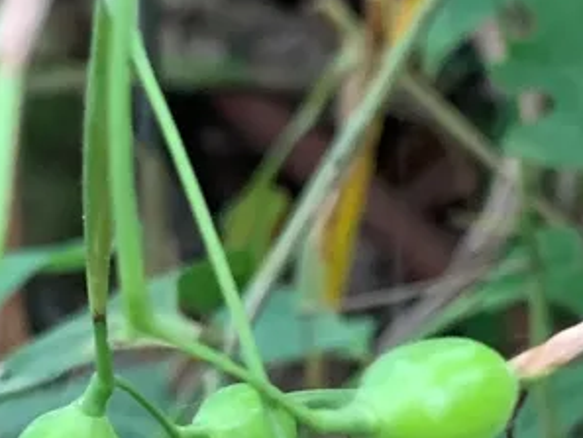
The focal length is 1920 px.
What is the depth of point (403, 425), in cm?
16.1
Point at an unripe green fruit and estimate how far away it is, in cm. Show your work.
Pixel: (438, 399)
Endpoints: (368, 413), (519, 382)
Size in pixels = √((519 − 368)² + (413 − 382)²) = 154 px
Actual size ≈ 1.3 cm
Distance = focal length × actual size ÷ size in pixels = 1920 × 1.3 ÷ 154 = 16.2 cm
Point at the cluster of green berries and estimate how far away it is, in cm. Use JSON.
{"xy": [240, 427], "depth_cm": 16.5}
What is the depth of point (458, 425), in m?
0.16
